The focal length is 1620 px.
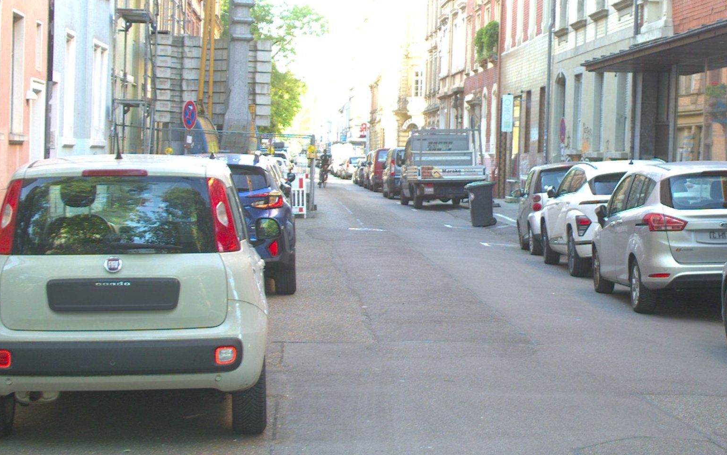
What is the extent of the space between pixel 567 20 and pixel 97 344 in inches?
1602

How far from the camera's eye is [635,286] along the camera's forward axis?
17271 mm

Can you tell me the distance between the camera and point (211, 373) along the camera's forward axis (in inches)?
332

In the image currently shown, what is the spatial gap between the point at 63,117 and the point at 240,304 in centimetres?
2098

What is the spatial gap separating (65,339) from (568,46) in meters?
40.4

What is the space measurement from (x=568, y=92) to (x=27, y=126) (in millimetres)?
24184

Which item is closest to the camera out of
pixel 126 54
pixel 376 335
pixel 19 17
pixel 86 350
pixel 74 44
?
pixel 86 350

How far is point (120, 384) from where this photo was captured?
27.4 feet

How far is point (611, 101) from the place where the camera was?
4102 cm

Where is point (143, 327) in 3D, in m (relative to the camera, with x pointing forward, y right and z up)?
(8.44, -1.14, -0.52)

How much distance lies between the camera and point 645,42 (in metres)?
35.6

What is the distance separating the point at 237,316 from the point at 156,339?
0.44 meters

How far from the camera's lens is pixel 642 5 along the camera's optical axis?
121ft

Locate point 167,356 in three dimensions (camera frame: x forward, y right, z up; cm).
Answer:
(843, -102, -66)

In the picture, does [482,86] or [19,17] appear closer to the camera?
[19,17]

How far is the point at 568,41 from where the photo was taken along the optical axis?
47719mm

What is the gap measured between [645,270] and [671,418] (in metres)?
7.66

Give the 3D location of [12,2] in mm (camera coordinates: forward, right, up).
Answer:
(23356, -5046, 3203)

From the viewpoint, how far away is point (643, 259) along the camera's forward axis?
1732 centimetres

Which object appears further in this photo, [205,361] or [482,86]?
[482,86]

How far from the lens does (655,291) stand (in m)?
17.0

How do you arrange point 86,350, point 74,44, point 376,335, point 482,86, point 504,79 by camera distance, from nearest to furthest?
point 86,350, point 376,335, point 74,44, point 504,79, point 482,86
